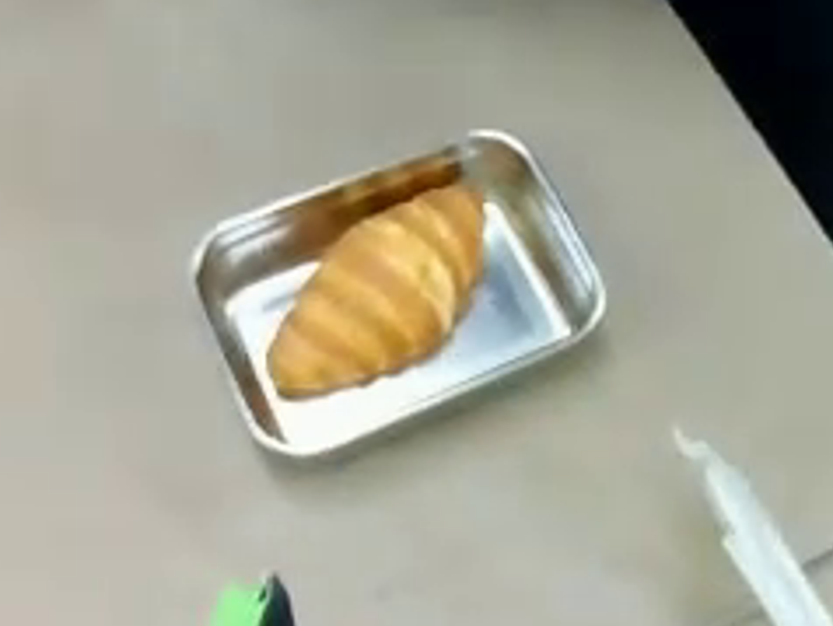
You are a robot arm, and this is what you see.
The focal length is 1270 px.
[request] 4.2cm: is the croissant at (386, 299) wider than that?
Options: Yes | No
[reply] Yes
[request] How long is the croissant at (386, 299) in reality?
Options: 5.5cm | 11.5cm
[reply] 11.5cm
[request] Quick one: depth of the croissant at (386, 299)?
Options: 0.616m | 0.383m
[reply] 0.616m
